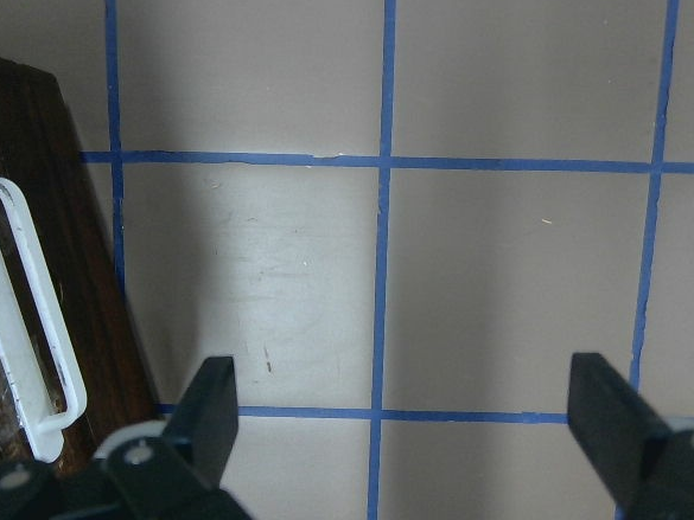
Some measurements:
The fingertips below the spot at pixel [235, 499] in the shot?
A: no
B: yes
A
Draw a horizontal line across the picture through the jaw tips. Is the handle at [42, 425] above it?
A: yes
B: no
B
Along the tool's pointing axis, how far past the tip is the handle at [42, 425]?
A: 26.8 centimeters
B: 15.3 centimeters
B
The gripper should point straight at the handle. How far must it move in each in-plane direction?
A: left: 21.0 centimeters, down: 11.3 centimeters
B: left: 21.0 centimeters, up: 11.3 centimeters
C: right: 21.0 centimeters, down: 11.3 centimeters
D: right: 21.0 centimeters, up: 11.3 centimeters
A
